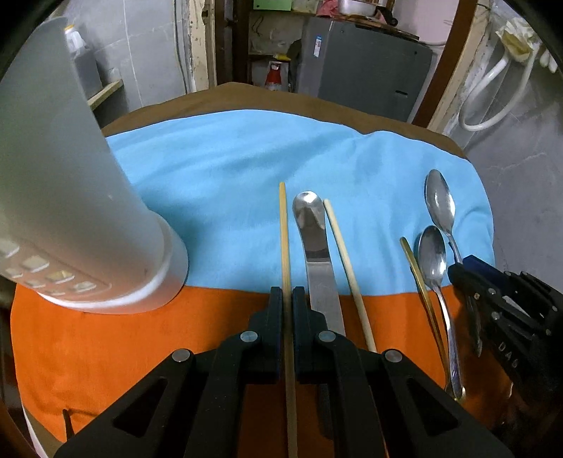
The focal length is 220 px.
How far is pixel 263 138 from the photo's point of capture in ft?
0.528

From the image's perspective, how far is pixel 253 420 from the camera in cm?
7.8

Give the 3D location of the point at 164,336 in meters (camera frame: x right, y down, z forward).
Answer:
(-0.064, 0.057, 0.096)

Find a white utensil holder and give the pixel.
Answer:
[70, 198]

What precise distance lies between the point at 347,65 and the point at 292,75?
69.9 cm

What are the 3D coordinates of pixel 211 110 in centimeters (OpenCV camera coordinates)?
(-6.5, -11.1, 17.5)

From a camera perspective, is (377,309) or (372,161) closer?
(377,309)

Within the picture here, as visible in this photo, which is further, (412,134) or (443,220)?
(412,134)

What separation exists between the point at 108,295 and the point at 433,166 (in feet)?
0.881

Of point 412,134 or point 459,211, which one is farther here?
point 412,134

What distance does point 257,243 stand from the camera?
132 millimetres

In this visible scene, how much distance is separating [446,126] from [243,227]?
2.361 feet

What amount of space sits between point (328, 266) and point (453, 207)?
134 mm

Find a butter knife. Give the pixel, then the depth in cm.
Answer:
(312, 230), 13.8 cm

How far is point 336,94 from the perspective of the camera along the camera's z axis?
30.41 inches

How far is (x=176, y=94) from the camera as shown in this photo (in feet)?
1.443

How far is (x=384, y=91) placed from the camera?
74.0 cm

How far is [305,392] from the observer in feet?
0.295

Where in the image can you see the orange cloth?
(105, 347)

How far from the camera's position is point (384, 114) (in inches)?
33.39

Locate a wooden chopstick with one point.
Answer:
(283, 226)
